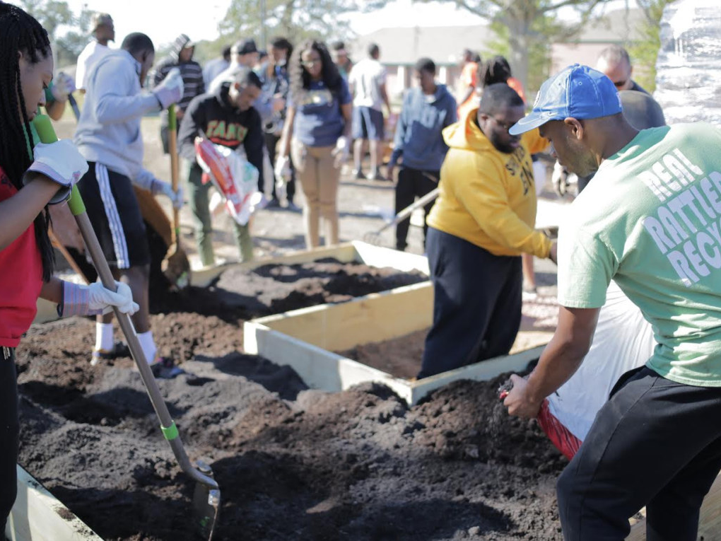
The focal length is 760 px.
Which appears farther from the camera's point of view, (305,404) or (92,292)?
(305,404)

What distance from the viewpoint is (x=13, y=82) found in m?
2.12

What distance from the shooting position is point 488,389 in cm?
417

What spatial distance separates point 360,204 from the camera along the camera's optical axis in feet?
38.8

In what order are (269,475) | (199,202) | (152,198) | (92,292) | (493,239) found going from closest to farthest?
1. (92,292)
2. (269,475)
3. (493,239)
4. (152,198)
5. (199,202)

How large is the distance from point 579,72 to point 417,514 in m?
1.94

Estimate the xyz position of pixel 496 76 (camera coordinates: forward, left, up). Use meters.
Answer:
(5.59, -1.00, 1.43)

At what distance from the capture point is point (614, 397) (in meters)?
2.23

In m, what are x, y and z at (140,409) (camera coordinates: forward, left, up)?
(4.26, 1.24, -0.78)

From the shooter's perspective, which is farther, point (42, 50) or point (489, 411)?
point (489, 411)

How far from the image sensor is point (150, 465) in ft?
11.4

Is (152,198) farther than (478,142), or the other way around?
(152,198)

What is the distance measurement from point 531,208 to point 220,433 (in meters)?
2.14

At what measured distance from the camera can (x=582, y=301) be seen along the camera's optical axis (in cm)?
210

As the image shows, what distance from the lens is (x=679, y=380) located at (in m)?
2.10

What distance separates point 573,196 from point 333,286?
7.12m

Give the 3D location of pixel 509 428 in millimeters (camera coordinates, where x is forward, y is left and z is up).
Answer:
(3799, -745, -792)

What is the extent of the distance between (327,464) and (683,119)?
2.81 m

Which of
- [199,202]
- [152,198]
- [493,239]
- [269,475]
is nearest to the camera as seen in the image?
[269,475]

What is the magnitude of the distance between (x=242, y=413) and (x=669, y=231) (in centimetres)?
282

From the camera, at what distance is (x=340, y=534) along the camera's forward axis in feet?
10.1

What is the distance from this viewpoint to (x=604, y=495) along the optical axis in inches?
85.7

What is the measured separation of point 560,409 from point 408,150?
5.09 meters
